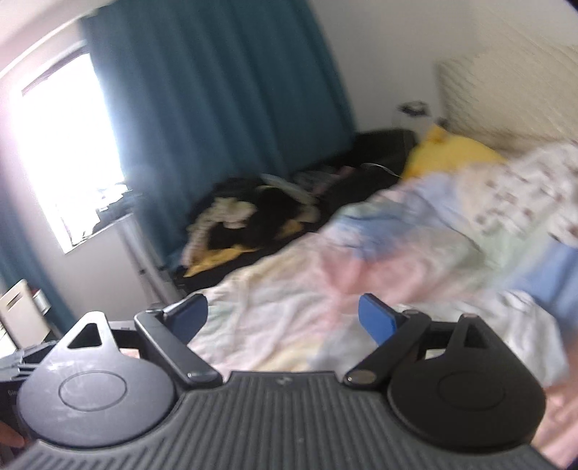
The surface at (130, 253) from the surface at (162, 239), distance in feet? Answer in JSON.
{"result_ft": 1.0}
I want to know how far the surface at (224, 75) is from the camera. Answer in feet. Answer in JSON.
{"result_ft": 5.0}
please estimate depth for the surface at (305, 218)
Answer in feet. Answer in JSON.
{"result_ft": 4.7}
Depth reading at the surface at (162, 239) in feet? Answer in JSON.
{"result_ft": 5.4}
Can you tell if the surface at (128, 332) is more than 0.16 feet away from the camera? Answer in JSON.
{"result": true}
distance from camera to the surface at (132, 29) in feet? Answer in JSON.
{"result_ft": 3.9}
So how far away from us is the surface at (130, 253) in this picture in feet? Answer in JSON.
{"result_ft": 4.4}
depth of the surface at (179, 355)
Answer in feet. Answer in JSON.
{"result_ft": 0.2}
